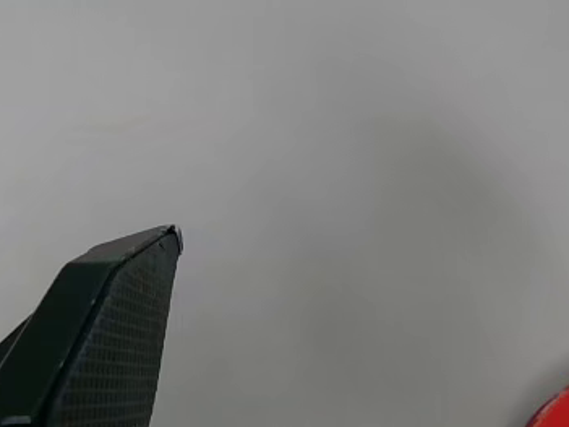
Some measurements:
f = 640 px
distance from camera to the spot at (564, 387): 7.3 inches
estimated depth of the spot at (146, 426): 3.5 inches
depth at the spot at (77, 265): 3.1 inches
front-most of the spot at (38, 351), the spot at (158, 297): the spot at (38, 351)
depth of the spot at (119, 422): 3.0 inches
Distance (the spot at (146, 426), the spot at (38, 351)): 1.1 inches
